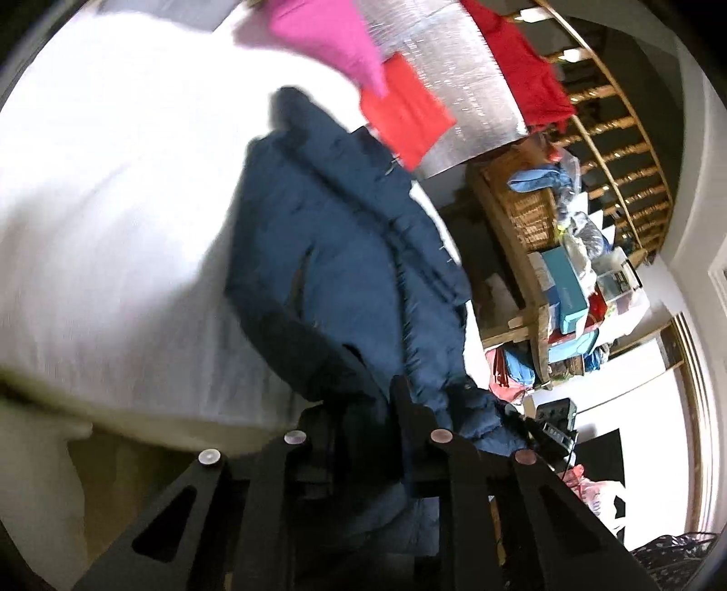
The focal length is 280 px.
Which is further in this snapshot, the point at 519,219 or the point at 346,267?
the point at 519,219

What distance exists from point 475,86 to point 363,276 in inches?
43.77

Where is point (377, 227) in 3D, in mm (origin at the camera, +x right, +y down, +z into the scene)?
(19, -111, 355)

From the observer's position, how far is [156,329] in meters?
0.13

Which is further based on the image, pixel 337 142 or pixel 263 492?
pixel 337 142

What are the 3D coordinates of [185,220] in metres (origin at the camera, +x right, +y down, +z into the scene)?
(-0.126, -0.064, 0.161)

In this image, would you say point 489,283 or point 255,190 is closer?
point 255,190

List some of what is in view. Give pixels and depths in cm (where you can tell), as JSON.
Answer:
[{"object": "silver mat", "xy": [445, 68]}, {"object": "white fleece blanket", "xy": [113, 227]}, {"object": "wicker basket", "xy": [531, 218], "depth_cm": 89.3}, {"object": "navy padded jacket", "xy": [345, 272], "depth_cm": 26.8}, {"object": "red cloth", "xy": [404, 113], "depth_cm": 80.5}, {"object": "pink garment", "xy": [327, 36]}]

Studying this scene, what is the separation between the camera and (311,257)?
232 mm

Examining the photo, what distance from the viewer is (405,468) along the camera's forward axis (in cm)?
6.9

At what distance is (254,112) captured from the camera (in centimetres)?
25.9

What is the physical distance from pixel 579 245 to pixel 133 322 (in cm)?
129.0

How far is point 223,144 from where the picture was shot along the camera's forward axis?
206 mm

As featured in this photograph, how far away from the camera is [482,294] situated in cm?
115.4

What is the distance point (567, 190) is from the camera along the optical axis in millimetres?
753

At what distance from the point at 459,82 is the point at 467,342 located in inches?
40.06

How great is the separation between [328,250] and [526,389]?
5.499ft

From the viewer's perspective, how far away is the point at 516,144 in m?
0.94
